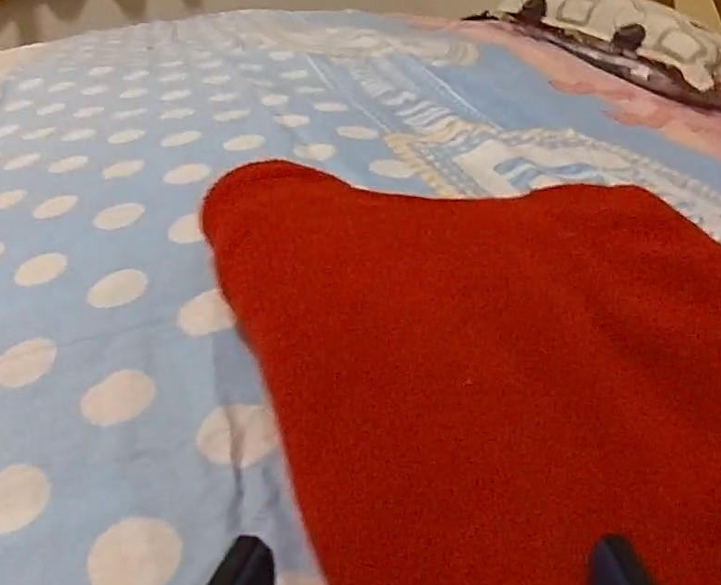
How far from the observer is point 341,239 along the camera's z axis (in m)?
0.221

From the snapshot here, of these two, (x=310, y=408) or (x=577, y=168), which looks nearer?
(x=310, y=408)

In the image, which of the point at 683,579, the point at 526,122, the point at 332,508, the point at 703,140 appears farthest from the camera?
the point at 703,140

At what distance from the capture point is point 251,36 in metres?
0.827

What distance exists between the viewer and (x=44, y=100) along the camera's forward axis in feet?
1.755

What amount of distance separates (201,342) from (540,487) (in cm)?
15.3

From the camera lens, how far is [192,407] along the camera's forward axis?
0.199m

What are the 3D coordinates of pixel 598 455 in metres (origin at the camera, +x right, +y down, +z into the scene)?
(0.063, 0.042, 0.134)

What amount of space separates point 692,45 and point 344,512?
3.230 feet

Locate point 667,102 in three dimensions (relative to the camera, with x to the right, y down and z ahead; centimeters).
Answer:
(47.4, -33.0, 77.7)

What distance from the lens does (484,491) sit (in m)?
0.128

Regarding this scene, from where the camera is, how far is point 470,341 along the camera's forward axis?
17.0 cm

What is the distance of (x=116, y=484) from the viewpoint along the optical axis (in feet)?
0.555

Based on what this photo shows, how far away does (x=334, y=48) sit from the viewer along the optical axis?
718 mm

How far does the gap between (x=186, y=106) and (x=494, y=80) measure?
37.4cm

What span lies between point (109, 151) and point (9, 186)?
0.083m

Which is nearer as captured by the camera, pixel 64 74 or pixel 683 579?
pixel 683 579
